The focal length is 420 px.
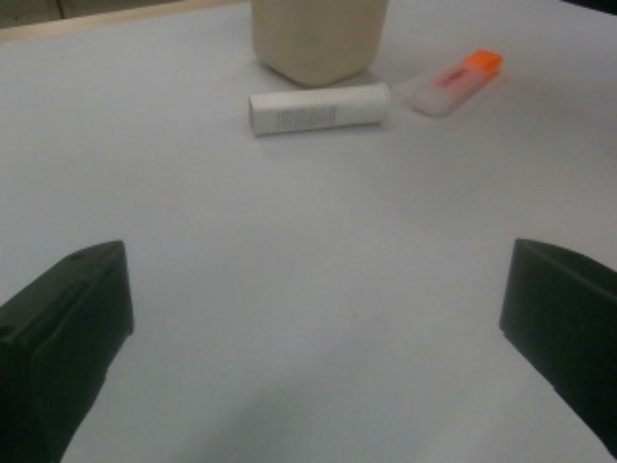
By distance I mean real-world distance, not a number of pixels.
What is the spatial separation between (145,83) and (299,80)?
113mm

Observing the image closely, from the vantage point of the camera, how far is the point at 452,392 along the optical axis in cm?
15.6

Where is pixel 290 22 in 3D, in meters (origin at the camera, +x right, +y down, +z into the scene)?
(-0.013, -0.142, 0.283)

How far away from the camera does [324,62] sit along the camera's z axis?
0.295 meters

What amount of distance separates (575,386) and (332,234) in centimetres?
13.6

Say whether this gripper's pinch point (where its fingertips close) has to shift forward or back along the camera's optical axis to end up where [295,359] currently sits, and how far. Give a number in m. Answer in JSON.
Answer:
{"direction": "forward", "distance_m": 0.044}

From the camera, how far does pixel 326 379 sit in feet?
0.506

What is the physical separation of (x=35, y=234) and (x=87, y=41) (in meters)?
0.232

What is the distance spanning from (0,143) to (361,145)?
8.54 inches

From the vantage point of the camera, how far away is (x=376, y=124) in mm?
285

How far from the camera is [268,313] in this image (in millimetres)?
171

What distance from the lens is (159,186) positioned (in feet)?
0.722

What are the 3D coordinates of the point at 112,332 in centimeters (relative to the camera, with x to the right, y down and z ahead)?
(-3.7, 1.9, 7.7)

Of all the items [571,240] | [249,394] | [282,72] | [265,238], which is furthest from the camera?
[282,72]

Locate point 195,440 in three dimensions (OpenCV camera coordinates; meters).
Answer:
(-0.037, 0.069, 0.134)

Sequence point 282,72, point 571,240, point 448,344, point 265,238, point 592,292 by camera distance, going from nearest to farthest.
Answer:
1. point 592,292
2. point 448,344
3. point 265,238
4. point 571,240
5. point 282,72

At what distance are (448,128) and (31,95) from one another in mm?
286

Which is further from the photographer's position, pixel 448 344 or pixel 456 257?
pixel 456 257

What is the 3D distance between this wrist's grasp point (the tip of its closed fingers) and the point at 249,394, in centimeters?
6.4

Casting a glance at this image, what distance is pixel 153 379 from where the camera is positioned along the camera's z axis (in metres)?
0.146

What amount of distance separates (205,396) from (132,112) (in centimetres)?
20.2

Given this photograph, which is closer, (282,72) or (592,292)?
(592,292)

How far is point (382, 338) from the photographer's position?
169 mm

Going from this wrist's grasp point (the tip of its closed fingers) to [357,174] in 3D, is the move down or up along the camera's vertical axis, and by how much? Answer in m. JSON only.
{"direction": "up", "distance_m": 0.040}

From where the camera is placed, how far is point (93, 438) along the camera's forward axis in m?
0.130

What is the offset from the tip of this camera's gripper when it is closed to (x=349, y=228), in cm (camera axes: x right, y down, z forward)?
(1.9, -0.9, 9.7)
